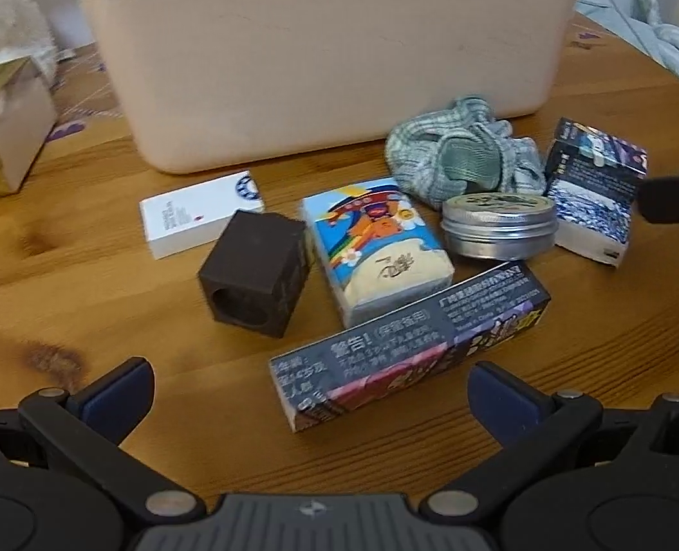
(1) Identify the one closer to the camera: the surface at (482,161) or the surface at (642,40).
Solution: surface at (482,161)
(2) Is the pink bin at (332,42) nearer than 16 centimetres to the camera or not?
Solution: no
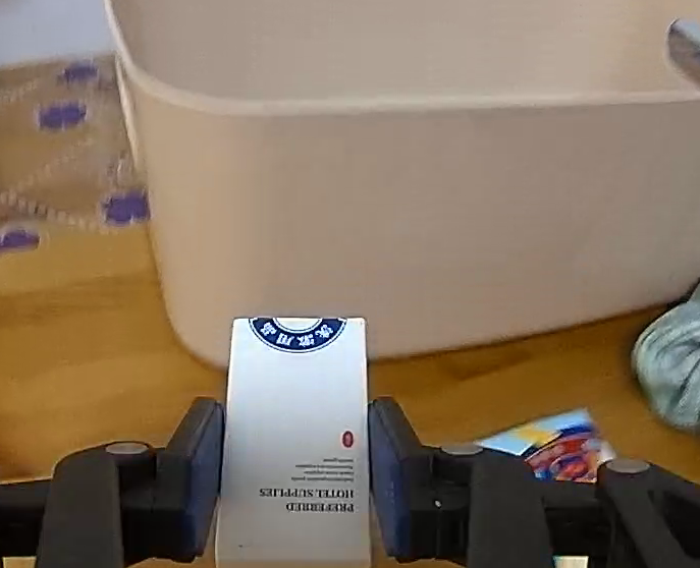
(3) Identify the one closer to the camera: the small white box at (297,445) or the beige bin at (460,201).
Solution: small white box
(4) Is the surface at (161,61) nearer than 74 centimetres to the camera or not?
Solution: yes
